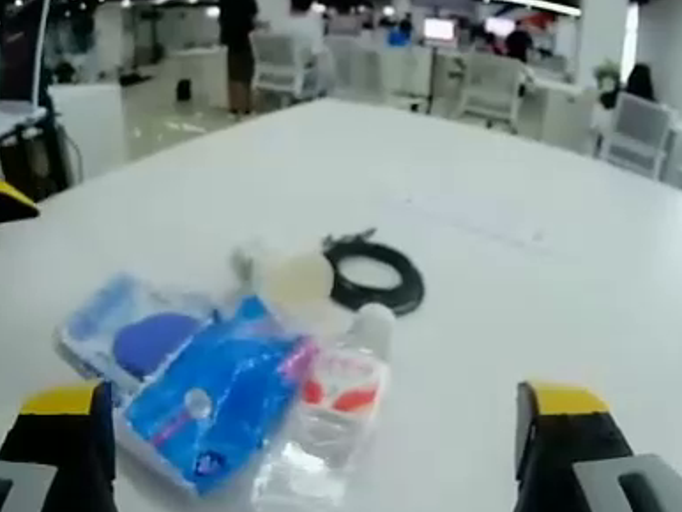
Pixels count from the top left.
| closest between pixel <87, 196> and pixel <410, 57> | Pixel <87, 196> |
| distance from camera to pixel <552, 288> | 15 inches |
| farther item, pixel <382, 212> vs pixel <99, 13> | Pixel <99, 13> |
